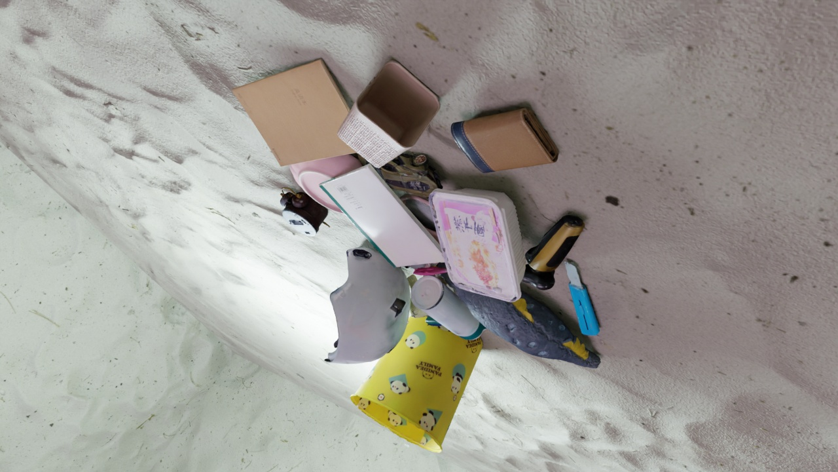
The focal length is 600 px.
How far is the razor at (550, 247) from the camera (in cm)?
87.3
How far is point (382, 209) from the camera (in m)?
0.998
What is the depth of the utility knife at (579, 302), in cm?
98.0
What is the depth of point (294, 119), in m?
0.923
